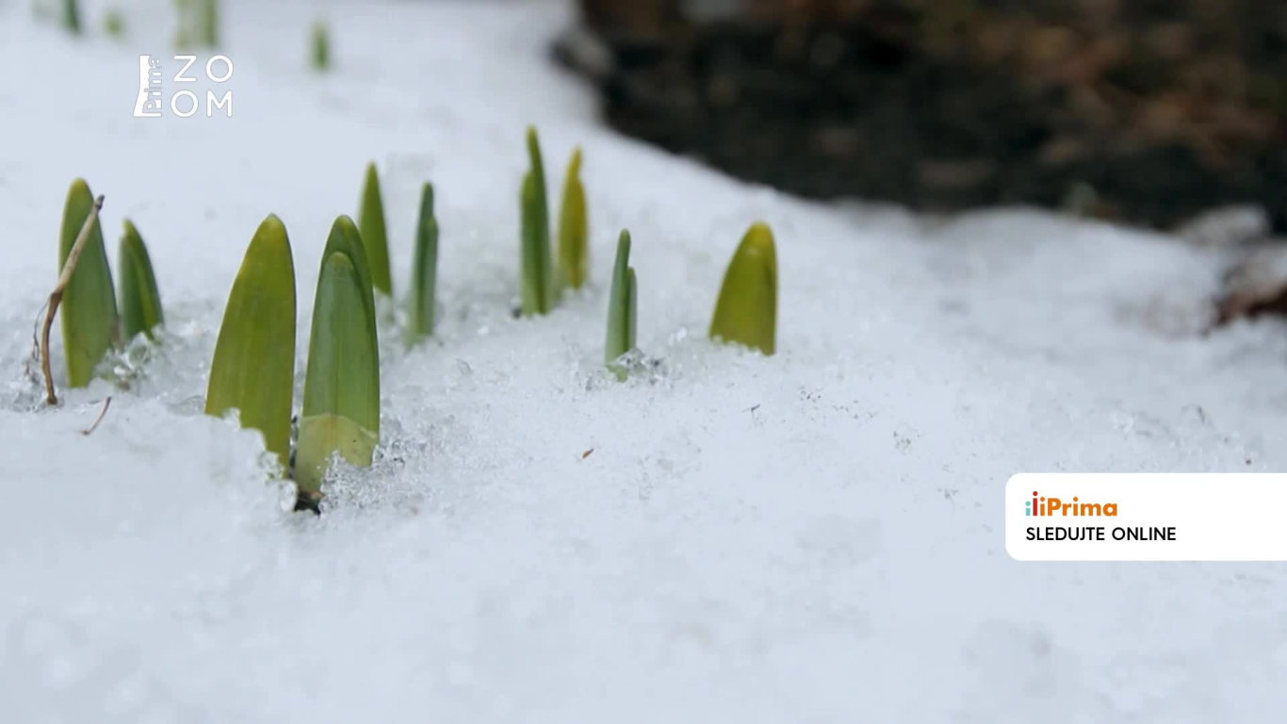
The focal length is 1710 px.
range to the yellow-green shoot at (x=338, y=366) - 0.376 m.
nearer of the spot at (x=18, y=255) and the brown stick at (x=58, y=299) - The brown stick at (x=58, y=299).
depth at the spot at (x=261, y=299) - 0.366 m.
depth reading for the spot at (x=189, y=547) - 0.359 m.
